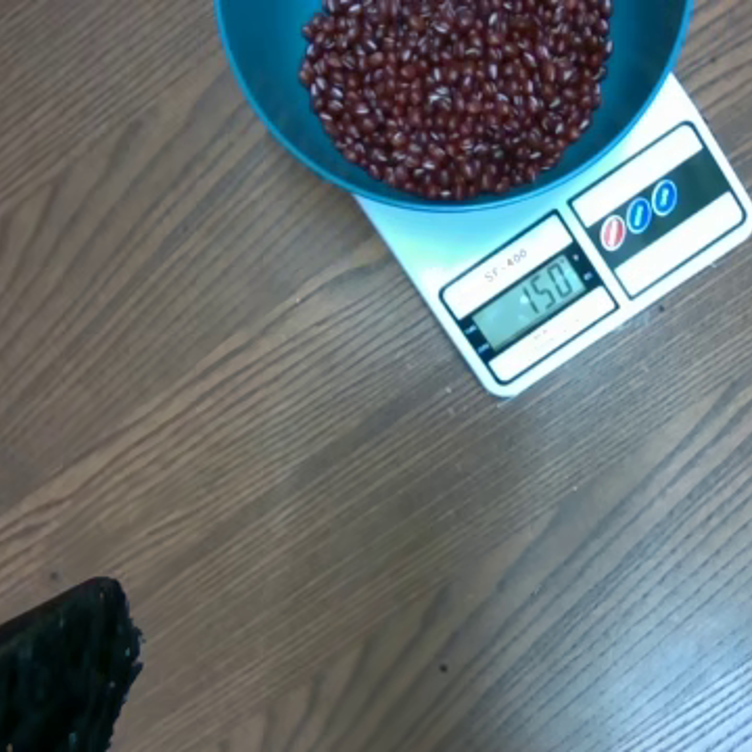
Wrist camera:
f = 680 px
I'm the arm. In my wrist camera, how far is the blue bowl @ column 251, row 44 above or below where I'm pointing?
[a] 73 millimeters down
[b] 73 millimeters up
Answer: [b]
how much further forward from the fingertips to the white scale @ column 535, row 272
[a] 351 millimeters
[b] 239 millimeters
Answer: [b]
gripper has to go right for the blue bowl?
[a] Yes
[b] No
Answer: [b]
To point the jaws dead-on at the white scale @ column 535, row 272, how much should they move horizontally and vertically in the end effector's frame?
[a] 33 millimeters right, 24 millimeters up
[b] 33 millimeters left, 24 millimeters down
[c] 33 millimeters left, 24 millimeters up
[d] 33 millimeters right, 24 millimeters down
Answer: [d]
